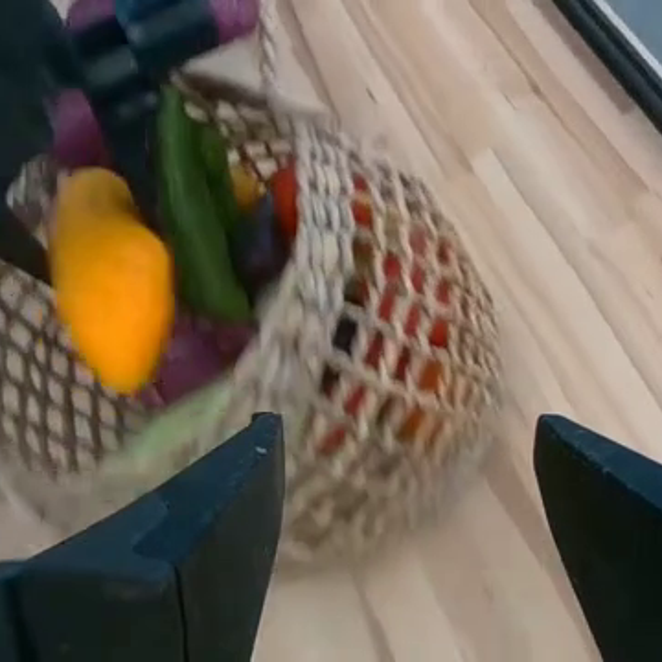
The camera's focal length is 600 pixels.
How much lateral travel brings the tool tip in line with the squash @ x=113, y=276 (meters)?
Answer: left 0.125 m
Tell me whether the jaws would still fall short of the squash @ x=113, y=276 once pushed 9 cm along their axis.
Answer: yes
